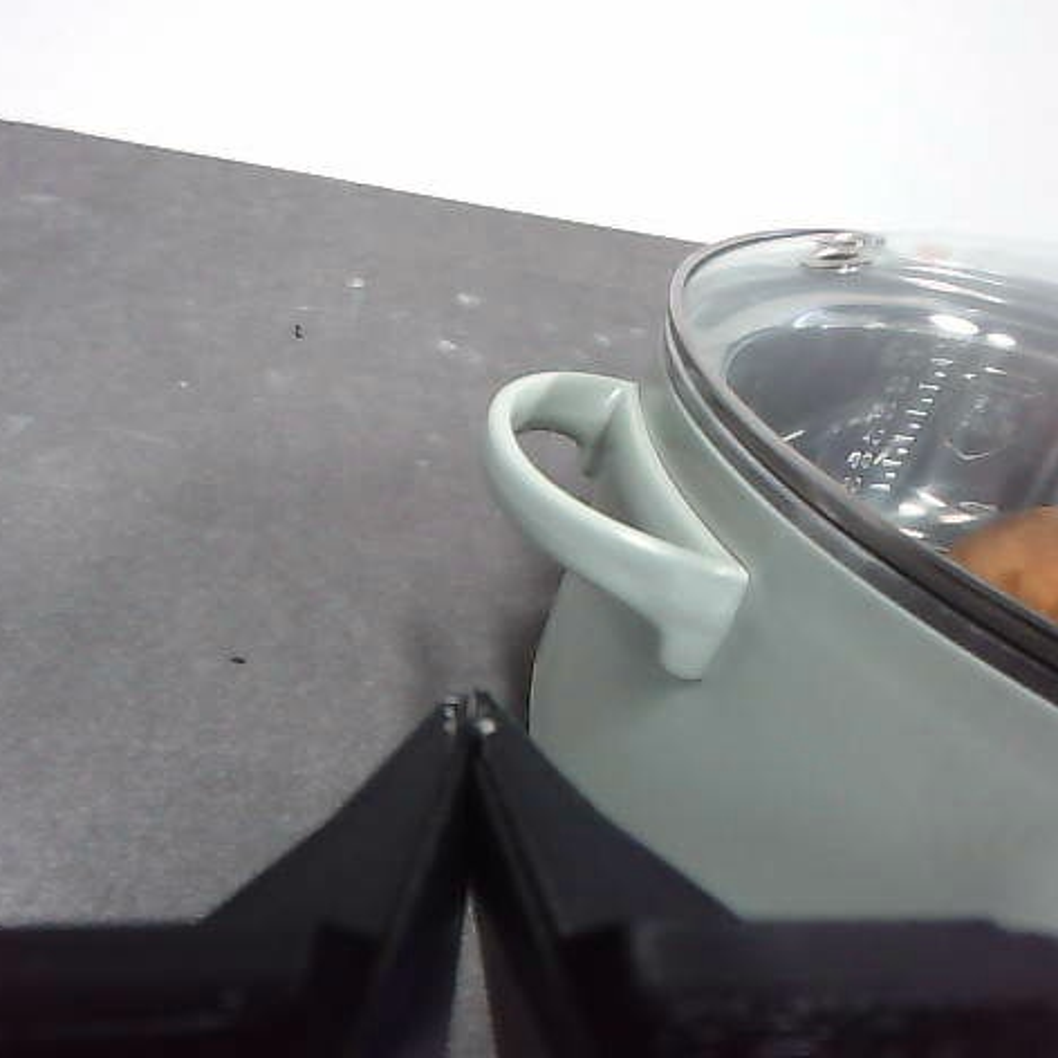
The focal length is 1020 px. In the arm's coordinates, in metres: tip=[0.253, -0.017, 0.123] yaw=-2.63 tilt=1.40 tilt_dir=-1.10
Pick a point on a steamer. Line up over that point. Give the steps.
Steamer: pixel (810, 725)
Where the gripper would land: below the image
Offset right in the image ≈ 0.066 m
Offset up in the image ≈ 0.038 m
Image right, in the arm's axes = (cos(yaw), sin(yaw)) = (cos(-2.63), sin(-2.63)) = (-0.872, -0.490)
Image up, in the arm's axes = (-sin(yaw), cos(yaw)) = (0.490, -0.872)
Move = offset right · image right + offset up · image up = 0.066 · (-0.872, -0.490) + 0.038 · (0.490, -0.872) = (-0.039, -0.065) m
New position = tip + move = (0.253, -0.017) + (-0.039, -0.065) = (0.214, -0.082) m
Length of the move = √((-0.039)² + (-0.065)²) = 0.076 m
Lined up before the move (within 0.02 m)? 0.076 ≥ 0.02, so no
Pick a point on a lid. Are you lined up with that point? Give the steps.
Lid: pixel (944, 411)
Where the gripper would land: below the image
Offset right in the image ≈ 0.153 m
Offset up in the image ≈ 0.188 m
Image right, in the arm's axes = (cos(yaw), sin(yaw)) = (cos(-2.63), sin(-2.63)) = (-0.872, -0.490)
Image up, in the arm's axes = (-sin(yaw), cos(yaw)) = (0.490, -0.872)
Move = offset right · image right + offset up · image up = 0.153 · (-0.872, -0.490) + 0.188 · (0.490, -0.872) = (-0.041, -0.239) m
New position = tip + move = (0.253, -0.017) + (-0.041, -0.239) = (0.212, -0.256) m
Length of the move = √((-0.041)² + (-0.239)²) = 0.242 m
Lined up (within 0.02 m)? 0.242 ≥ 0.02, so no
